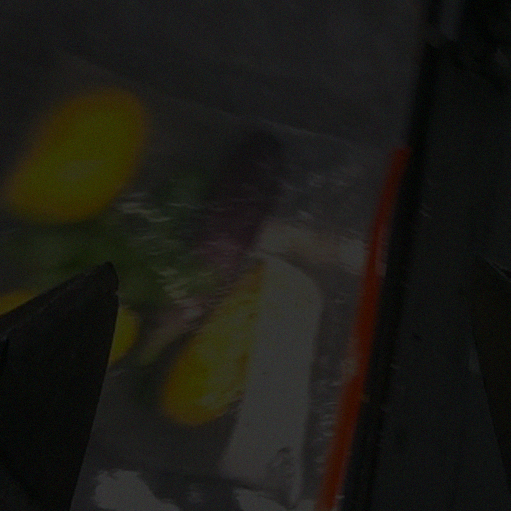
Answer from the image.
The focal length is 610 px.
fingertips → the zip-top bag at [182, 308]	9.2 inches
